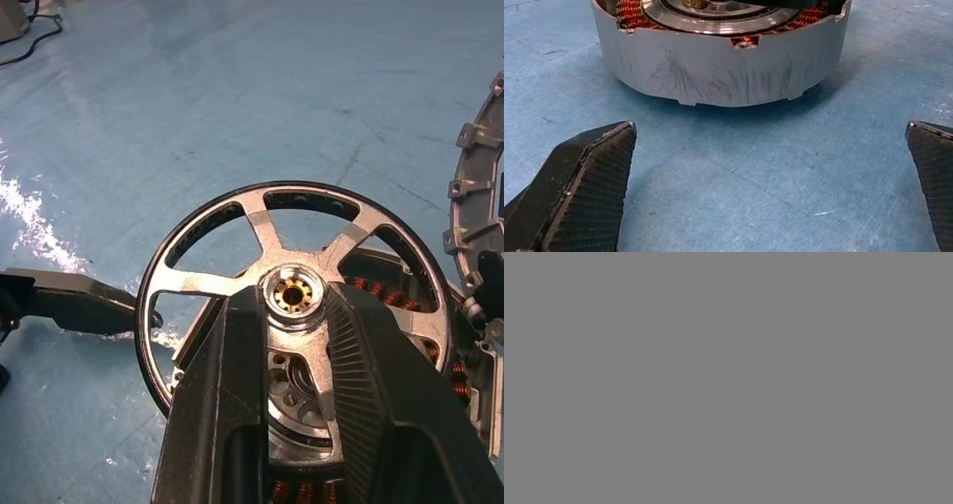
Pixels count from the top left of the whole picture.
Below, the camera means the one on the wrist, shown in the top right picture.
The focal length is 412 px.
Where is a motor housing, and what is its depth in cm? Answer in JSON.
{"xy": [723, 52], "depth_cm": 11.7}
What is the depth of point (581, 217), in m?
0.07
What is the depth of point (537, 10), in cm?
19.9
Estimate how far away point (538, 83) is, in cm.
15.2
